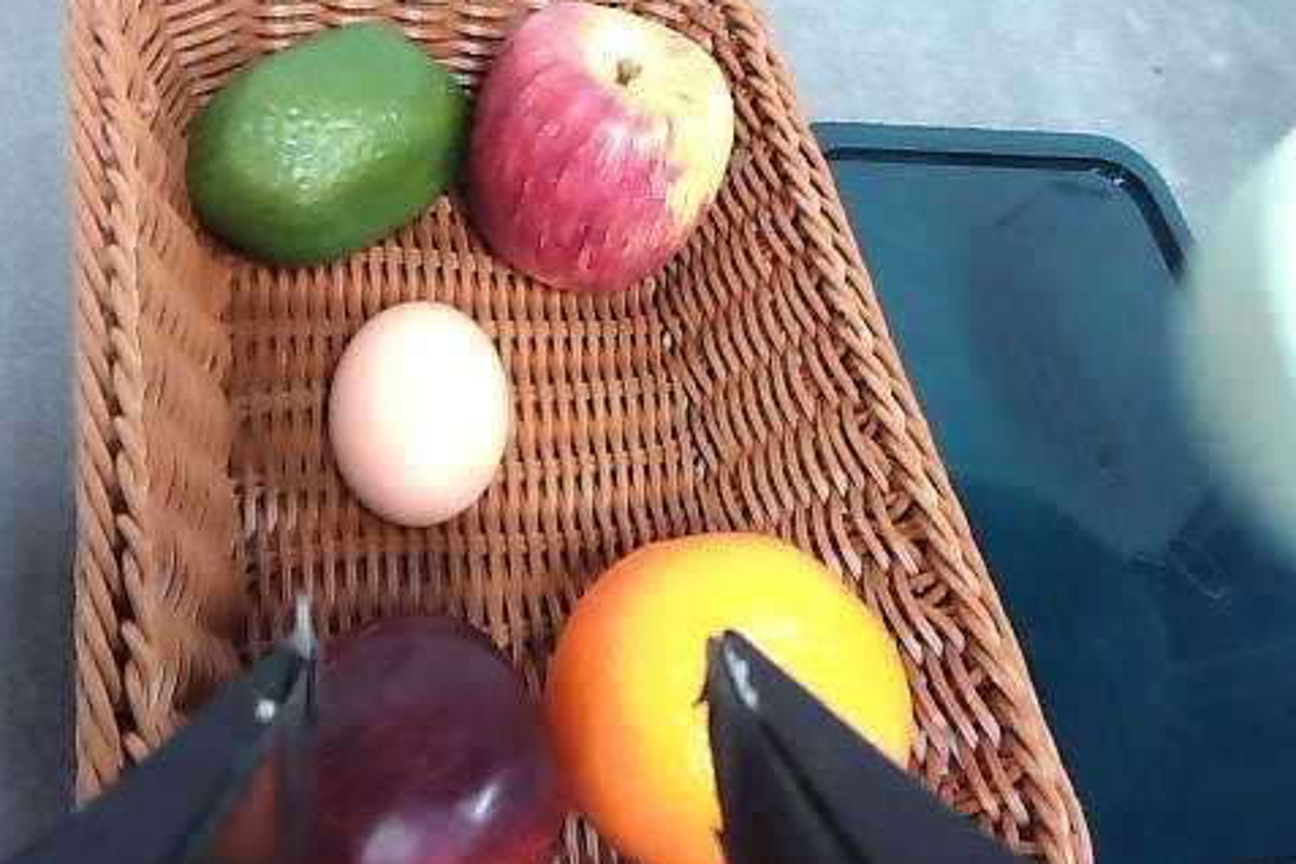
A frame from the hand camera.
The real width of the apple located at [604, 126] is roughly 7cm.
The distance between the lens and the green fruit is 30cm.
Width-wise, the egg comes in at 4cm.
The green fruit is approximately 5cm in width.
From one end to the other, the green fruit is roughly 8cm.
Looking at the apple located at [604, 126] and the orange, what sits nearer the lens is the orange.
